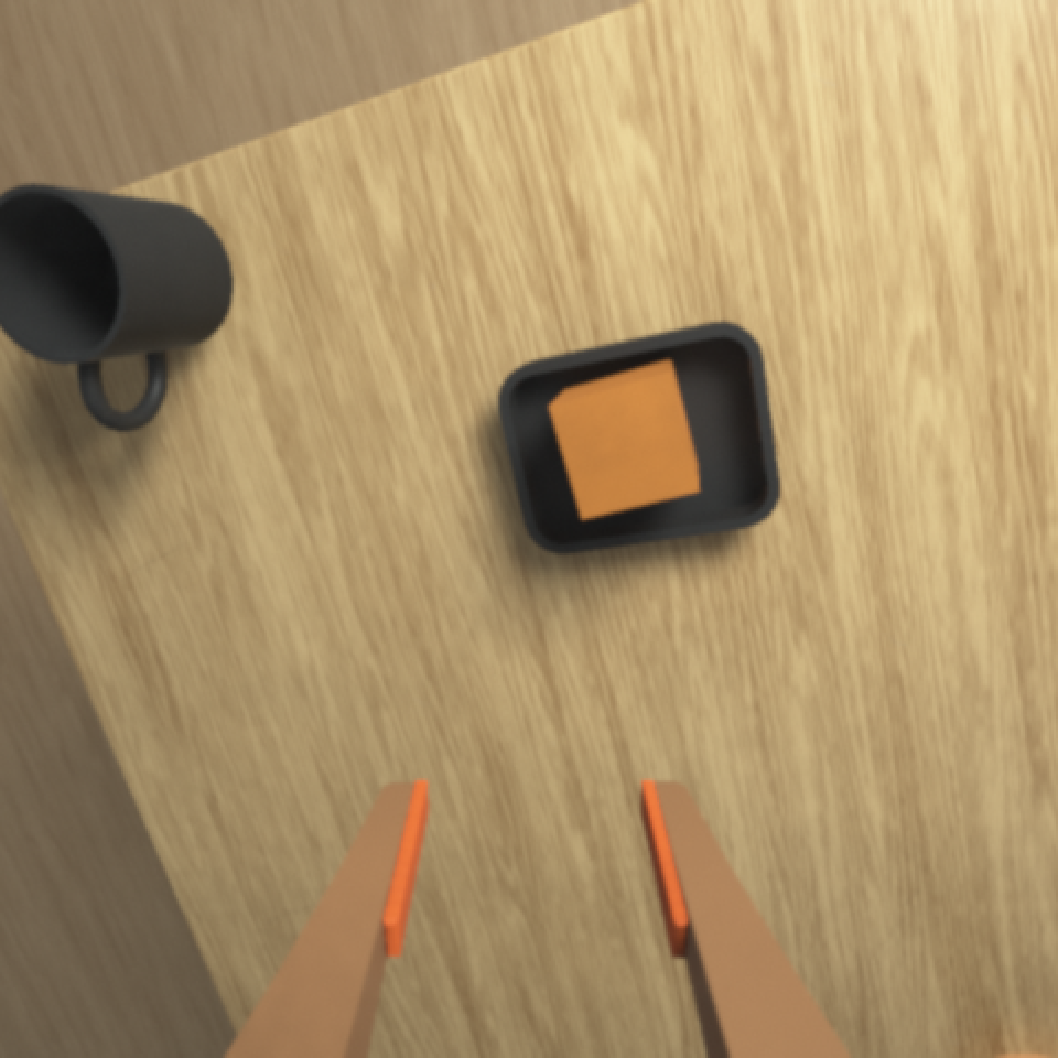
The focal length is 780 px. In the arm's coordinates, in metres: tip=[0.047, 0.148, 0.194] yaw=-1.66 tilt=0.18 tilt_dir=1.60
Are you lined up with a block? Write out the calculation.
Block: at (627, 439)
Going straight down, the gripper lands at: (632, 447)
Gap right in the picture ≈ -0.002 m
Gap up in the picture ≈ 0.004 m
Picture right, in the arm's axes = (cos(yaw), sin(yaw)) = (cos(-1.66), sin(-1.66)) = (-0.089, -0.996)
Picture up, in the arm's axes = (-sin(yaw), cos(yaw)) = (0.996, -0.089)
Move = gap right * picture right + gap up * picture up = -0.002 * (-0.089, -0.996) + 0.004 * (0.996, -0.089) = (0.004, 0.002) m
Target = tip + move = (0.047, 0.148) + (0.004, 0.002) = (0.051, 0.150) m
Distance to move = sqrt(0.004^2 + 0.002^2) = 0.004 m
Lined up (within 0.02 m)? 0.004 < 0.02, so yes
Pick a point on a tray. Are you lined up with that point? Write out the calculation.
Tray: at (715, 424)
Going straight down, the gripper lands at: (632, 447)
Gap right in the picture ≈ 0.037 m
Gap up in the picture ≈ 0.001 m
Picture right, in the arm's axes = (cos(yaw), sin(yaw)) = (cos(-1.66), sin(-1.66)) = (-0.089, -0.996)
Picture up, in the arm's axes = (-sin(yaw), cos(yaw)) = (0.996, -0.089)
Move = gap right * picture right + gap up * picture up = 0.037 * (-0.089, -0.996) + 0.001 * (0.996, -0.089) = (-0.002, -0.037) m
Target = tip + move = (0.047, 0.148) + (-0.002, -0.037) = (0.045, 0.111) m
Distance to move = sqrt((-0.002)^2 + (-0.037)^2) = 0.037 m
Lined up (within 0.02 m)? 0.037 >= 0.02, so no
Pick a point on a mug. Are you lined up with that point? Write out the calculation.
Mug: at (76, 283)
Going straight down, the gripper lands at: (632, 447)
Gap right in the picture ≈ -0.279 m
Gap up in the picture ≈ 0.070 m
Picture right, in the arm's axes = (cos(yaw), sin(yaw)) = (cos(-1.66), sin(-1.66)) = (-0.089, -0.996)
Picture up, in the arm's axes = (-sin(yaw), cos(yaw)) = (0.996, -0.089)
Move = gap right * picture right + gap up * picture up = -0.279 * (-0.089, -0.996) + 0.070 * (0.996, -0.089) = (0.095, 0.272) m
Target = tip + move = (0.047, 0.148) + (0.095, 0.272) = (0.142, 0.420) m
Distance to move = sqrt(0.095^2 + 0.272^2) = 0.288 m
Lined up (within 0.02 m)? 0.288 >= 0.02, so no
